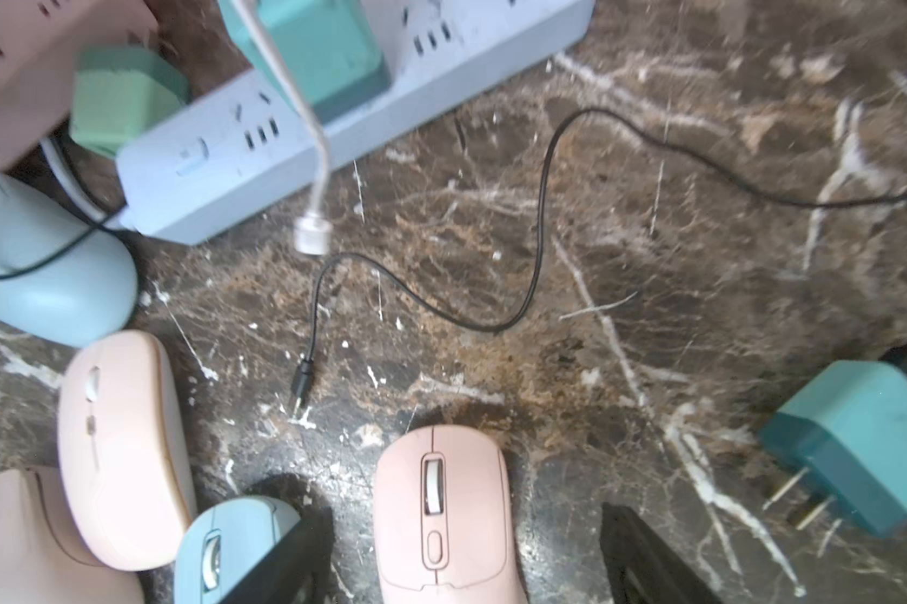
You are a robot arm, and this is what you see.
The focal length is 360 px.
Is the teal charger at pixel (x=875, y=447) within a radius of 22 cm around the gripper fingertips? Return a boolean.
True
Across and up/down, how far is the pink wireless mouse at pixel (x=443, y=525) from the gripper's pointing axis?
Left by 1.0 cm, down by 4.2 cm
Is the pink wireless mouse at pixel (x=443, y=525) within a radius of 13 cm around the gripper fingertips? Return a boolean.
True
